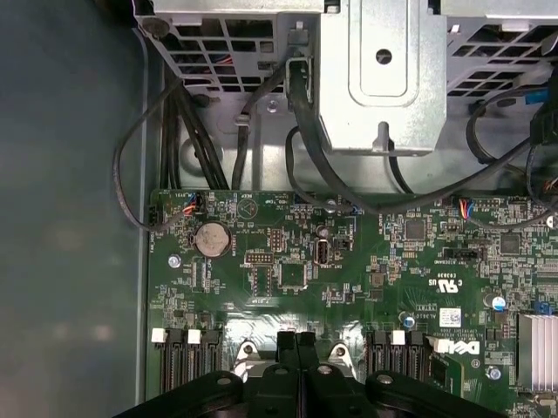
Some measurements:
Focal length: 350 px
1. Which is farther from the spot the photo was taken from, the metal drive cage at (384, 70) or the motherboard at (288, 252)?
The farther one is the motherboard.
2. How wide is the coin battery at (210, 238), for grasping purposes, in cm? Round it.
My estimate is 2 centimetres.
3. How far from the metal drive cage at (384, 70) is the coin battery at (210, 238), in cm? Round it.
That's roughly 13 centimetres.
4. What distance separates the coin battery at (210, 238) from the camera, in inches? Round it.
About 8 inches from the camera.
